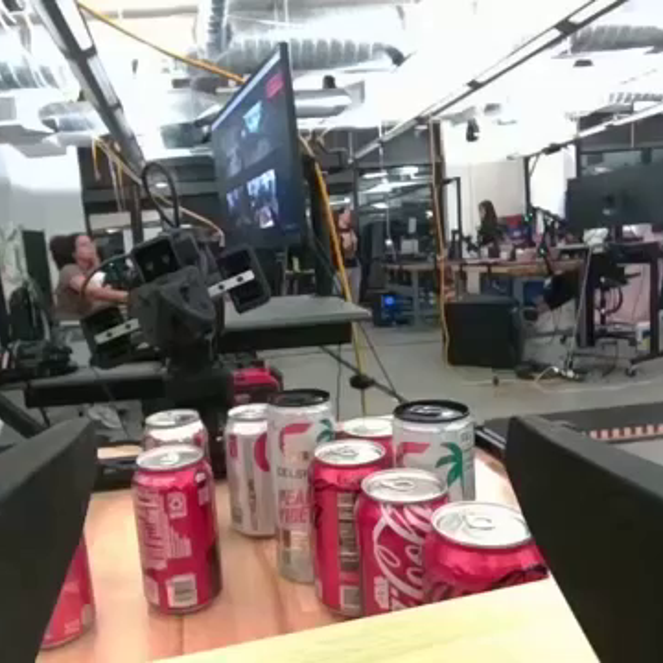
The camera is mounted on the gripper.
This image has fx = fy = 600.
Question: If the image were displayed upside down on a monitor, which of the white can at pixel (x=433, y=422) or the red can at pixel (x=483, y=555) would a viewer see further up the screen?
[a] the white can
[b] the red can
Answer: [b] the red can

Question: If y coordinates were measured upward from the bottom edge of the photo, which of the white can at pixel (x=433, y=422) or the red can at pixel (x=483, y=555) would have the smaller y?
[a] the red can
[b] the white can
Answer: [a] the red can

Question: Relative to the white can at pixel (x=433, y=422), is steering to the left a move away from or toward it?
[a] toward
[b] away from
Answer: [b] away from

